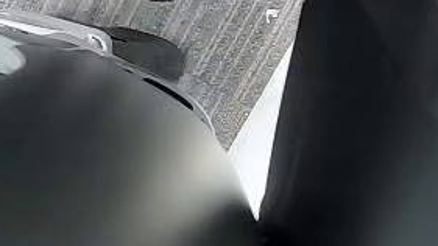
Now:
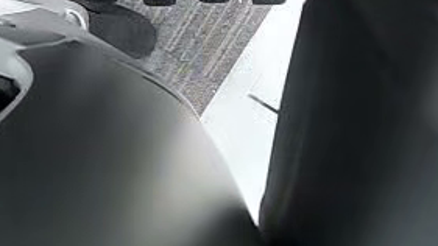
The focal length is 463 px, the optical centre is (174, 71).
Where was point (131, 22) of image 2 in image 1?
[158, 47]
